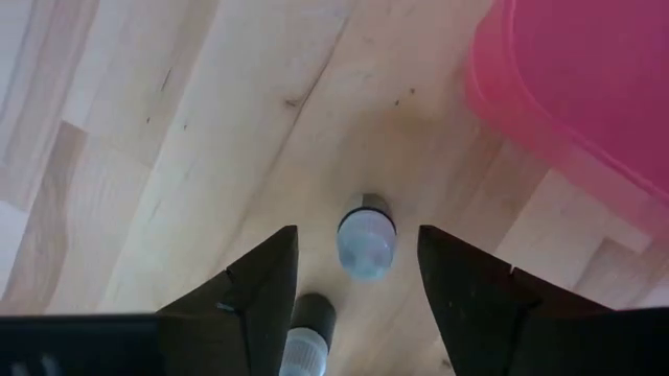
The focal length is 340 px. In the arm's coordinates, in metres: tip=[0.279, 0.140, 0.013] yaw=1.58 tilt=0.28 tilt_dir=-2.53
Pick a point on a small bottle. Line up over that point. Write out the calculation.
Small bottle: pixel (366, 233)
Where the gripper would land: (365, 244)
Offset right in the image ~ 0.001 m
Offset up in the image ~ 0.008 m
Image right, in the arm's axes = (cos(yaw), sin(yaw)) = (cos(1.58), sin(1.58)) = (-0.009, 1.000)
Image up, in the arm's axes = (-sin(yaw), cos(yaw)) = (-1.000, -0.009)
Move = offset right * image right + offset up * image up = 0.001 * (-0.009, 1.000) + 0.008 * (-1.000, -0.009) = (-0.008, 0.001) m
Goal = tip + move = (0.279, 0.140) + (-0.008, 0.001) = (0.271, 0.141) m
Distance to move = sqrt((-0.008)**2 + 0.001**2) = 0.008 m
Lined up to begin with (within 0.02 m)? 0.008 < 0.02, so yes
